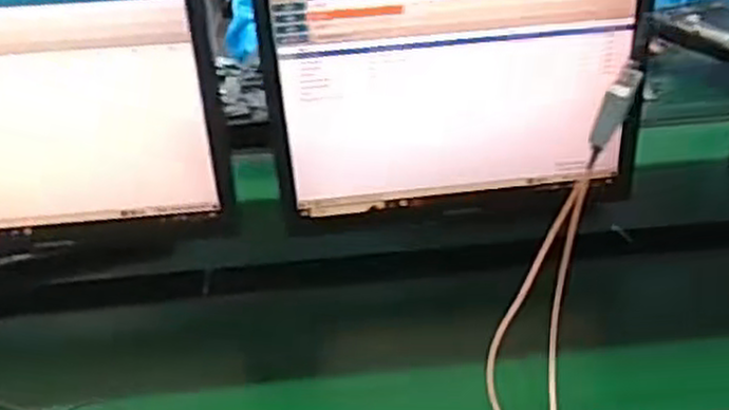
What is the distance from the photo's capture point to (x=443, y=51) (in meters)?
0.794

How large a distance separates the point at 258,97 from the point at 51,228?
0.259m

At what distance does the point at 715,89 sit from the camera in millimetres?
1448

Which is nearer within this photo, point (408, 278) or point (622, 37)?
point (622, 37)

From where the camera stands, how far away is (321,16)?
74.9 centimetres

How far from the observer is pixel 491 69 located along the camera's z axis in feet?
2.647

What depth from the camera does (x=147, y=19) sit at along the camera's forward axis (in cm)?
76.4

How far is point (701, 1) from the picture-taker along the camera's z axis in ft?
4.543

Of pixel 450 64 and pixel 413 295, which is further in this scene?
pixel 413 295

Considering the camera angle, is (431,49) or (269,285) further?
(269,285)

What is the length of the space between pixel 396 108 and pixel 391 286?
19.3 cm

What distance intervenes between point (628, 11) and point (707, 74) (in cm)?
79.4

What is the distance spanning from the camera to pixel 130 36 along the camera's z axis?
774 millimetres

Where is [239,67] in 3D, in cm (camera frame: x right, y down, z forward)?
(-11.3, -12.4, 77.4)

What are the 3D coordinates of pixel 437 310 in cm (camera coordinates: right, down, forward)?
(7.9, 11.3, 88.3)

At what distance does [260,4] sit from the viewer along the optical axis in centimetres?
73.4

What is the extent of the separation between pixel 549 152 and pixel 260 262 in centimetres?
31.8

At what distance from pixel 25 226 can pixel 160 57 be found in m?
0.228

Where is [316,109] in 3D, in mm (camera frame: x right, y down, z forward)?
(-45, -89, 798)

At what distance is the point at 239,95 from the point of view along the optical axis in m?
0.791

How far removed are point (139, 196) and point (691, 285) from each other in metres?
1.050
